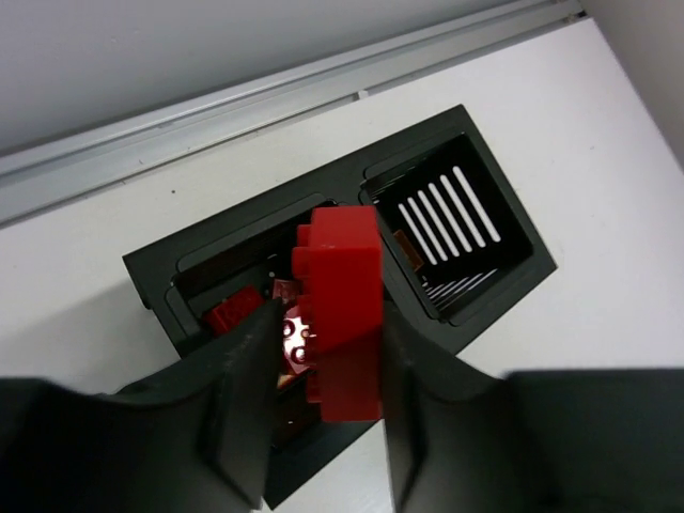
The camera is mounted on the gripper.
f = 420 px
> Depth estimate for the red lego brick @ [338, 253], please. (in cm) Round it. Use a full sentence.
The red lego brick @ [338, 253] sits 11 cm from the camera.
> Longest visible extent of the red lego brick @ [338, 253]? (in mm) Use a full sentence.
Judging from the image, the red lego brick @ [338, 253] is about 70 mm long.
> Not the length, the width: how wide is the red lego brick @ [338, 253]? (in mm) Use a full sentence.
The estimated width of the red lego brick @ [338, 253] is 24 mm.
